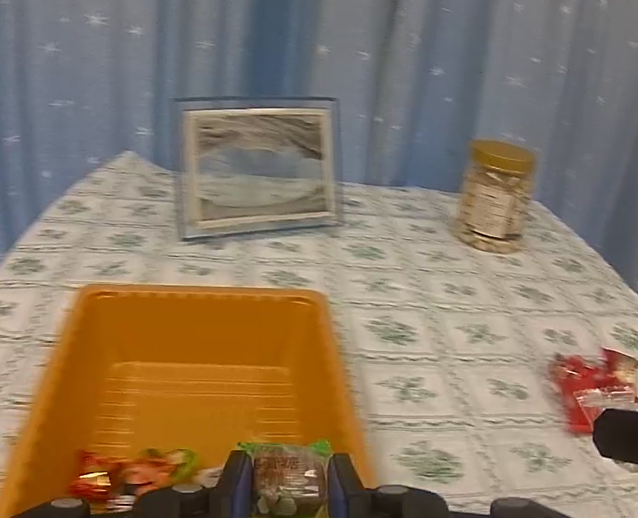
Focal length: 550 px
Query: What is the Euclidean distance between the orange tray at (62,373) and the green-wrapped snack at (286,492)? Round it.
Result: 29 cm
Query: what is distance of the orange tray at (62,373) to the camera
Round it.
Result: 35 cm
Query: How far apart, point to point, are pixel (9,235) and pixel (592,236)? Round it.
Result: 123 cm
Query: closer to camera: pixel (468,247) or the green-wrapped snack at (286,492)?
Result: the green-wrapped snack at (286,492)
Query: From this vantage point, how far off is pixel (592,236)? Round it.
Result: 114 cm
